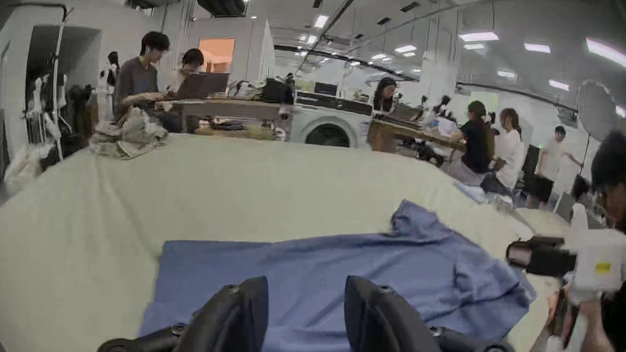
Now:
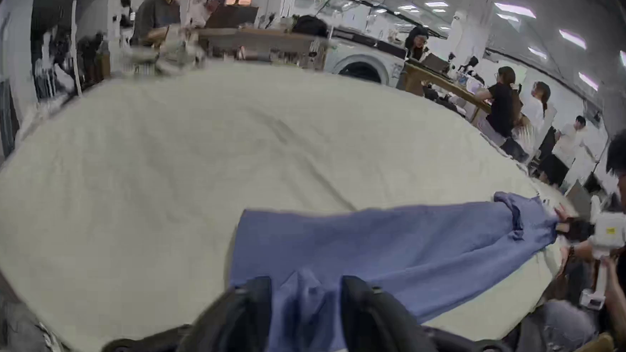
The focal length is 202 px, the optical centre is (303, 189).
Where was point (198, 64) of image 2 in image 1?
[160, 142]
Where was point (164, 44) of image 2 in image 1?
[128, 121]
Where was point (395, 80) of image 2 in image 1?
[363, 138]
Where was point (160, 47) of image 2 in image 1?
[124, 125]
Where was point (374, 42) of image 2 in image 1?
[338, 103]
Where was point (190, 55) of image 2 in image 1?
[151, 134]
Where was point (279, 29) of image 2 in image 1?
[246, 97]
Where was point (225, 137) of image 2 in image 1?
[150, 249]
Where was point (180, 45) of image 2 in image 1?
[141, 124]
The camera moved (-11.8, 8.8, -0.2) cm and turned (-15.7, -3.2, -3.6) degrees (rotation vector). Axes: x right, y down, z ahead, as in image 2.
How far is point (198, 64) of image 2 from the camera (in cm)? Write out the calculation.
In image 1: (160, 142)
Lens distortion: too large to triangulate
Estimated depth: about 64.7 cm
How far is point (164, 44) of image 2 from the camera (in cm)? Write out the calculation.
In image 1: (128, 121)
Lens distortion: too large to triangulate
Estimated depth: about 50.3 cm
